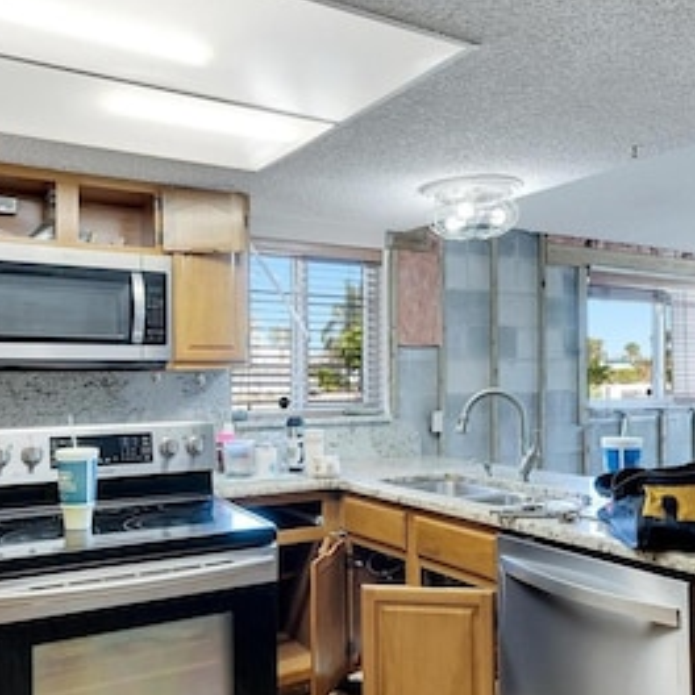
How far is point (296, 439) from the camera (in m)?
3.09
